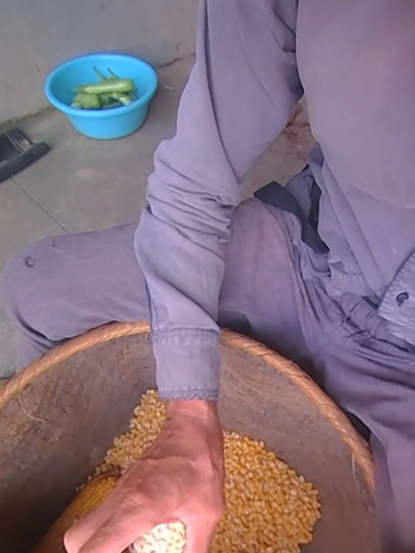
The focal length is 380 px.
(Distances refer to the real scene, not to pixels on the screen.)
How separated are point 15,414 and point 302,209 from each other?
43.6 centimetres

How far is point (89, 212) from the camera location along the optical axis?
1.11m

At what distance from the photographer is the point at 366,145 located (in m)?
0.26

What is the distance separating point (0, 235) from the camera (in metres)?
1.03

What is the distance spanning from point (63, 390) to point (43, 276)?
0.23m

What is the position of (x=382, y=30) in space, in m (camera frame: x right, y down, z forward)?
(0.100, -0.141, 0.215)

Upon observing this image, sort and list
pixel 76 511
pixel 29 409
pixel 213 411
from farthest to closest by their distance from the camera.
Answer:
pixel 76 511
pixel 29 409
pixel 213 411

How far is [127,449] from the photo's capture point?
715 mm

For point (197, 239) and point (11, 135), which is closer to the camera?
point (197, 239)

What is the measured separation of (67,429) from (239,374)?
0.939ft

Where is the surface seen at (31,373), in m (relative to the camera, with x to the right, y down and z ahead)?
(-0.196, 0.108, 0.417)

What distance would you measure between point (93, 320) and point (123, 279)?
60 millimetres

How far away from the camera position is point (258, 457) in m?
0.69

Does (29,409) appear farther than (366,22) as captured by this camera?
Yes

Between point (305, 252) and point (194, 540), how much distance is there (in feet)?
1.04

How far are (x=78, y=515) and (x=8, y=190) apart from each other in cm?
91.6

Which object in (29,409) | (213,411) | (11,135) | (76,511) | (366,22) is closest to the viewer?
(366,22)

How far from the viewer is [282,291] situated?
1.564 ft

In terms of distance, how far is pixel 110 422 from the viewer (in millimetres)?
711

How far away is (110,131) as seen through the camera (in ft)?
4.16

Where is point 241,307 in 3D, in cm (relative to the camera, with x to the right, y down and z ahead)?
(4.2, 3.8, 46.7)

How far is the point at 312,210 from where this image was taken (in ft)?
1.56

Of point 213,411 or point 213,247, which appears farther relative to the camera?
point 213,247
